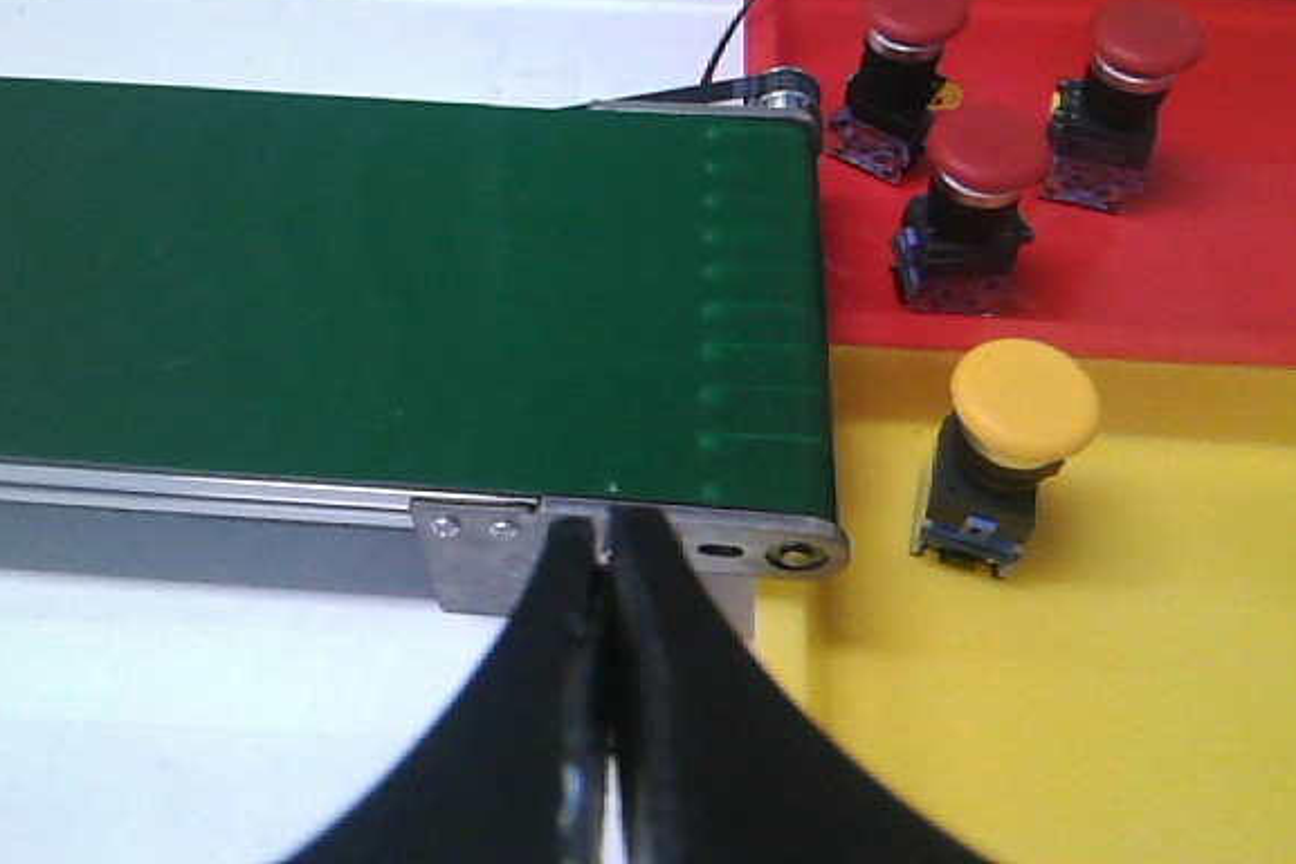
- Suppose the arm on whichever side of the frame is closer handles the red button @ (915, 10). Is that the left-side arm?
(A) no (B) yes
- A
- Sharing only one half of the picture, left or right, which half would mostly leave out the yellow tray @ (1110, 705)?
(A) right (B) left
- B
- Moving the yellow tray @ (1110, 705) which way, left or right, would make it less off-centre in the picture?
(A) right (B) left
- B
